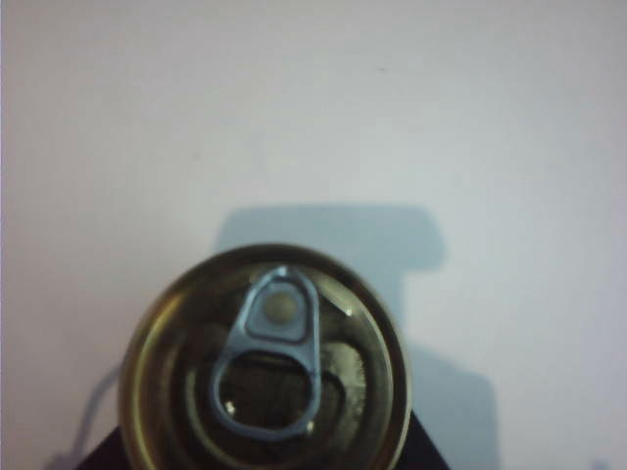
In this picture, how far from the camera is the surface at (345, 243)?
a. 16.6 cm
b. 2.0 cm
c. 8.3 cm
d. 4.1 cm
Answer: a.
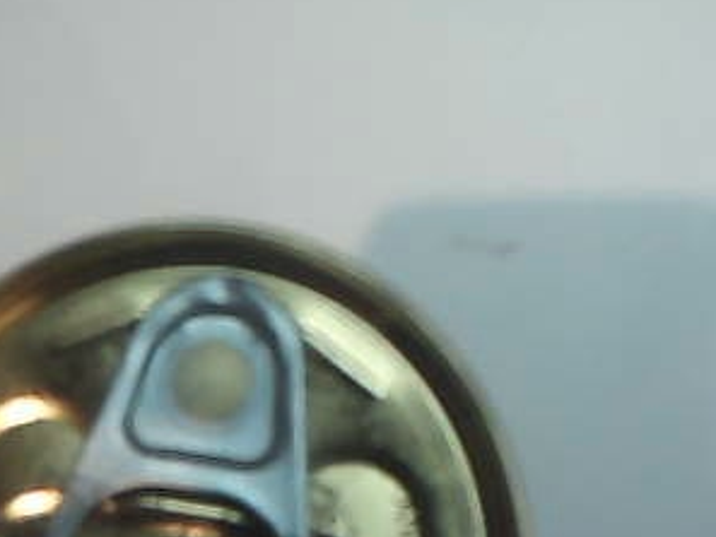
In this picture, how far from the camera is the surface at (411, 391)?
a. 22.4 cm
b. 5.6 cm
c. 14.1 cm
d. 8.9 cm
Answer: d.
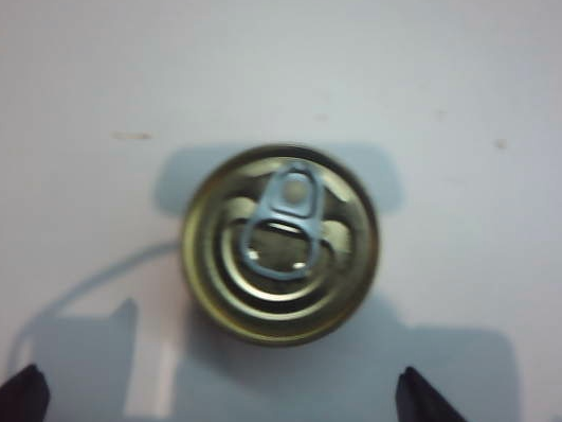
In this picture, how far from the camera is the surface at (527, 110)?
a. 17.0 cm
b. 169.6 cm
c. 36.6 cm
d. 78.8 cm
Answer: a.
